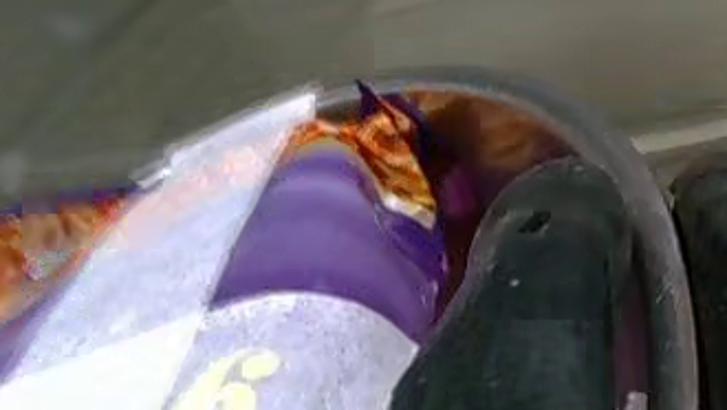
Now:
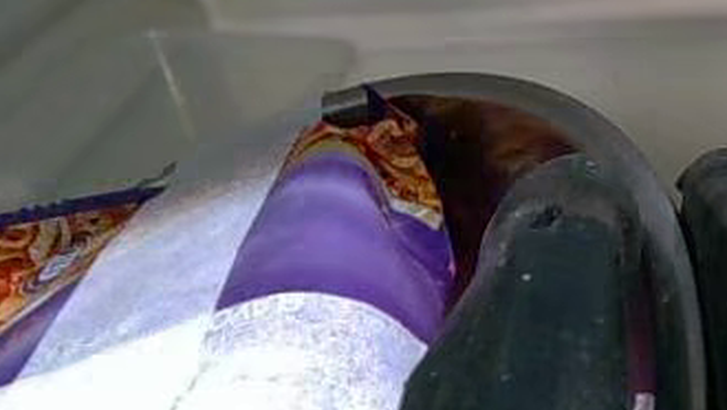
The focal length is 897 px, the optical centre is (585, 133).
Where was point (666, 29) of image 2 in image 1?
out of view
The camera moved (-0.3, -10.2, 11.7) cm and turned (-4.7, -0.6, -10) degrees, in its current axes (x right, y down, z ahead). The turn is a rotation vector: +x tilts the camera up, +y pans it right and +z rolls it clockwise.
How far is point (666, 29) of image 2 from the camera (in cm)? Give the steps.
Same point in image 1: out of view, so can't triangulate
Estimated depth ~ 46.4 cm
